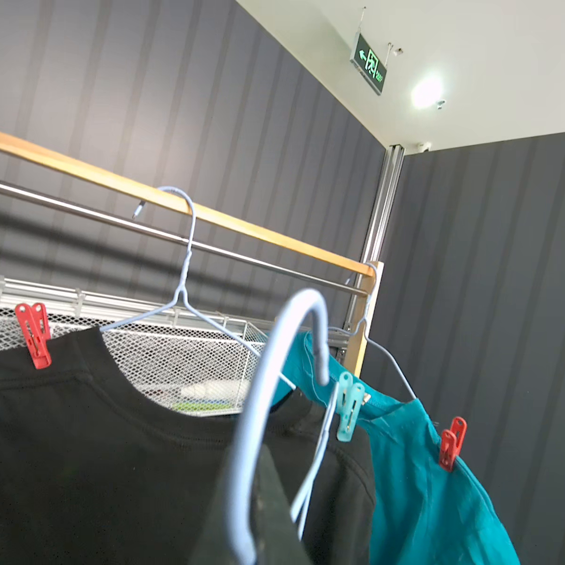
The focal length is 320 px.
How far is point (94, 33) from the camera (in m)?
0.39
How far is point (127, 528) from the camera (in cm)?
27.3
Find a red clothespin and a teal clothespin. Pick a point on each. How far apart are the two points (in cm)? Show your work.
Red clothespin: at (29, 314), depth ≈ 26.7 cm
Teal clothespin: at (350, 401), depth ≈ 28.0 cm
Difference in the image plane ≈ 28.4 cm
Depth difference = 28.0 - 26.7 = 1.3 cm
Straight-line distance = sqrt(difference in the image plane^2 + depth difference^2) = sqrt(28.4^2 + 1.3^2) = 28.4 cm
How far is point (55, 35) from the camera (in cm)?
36.7
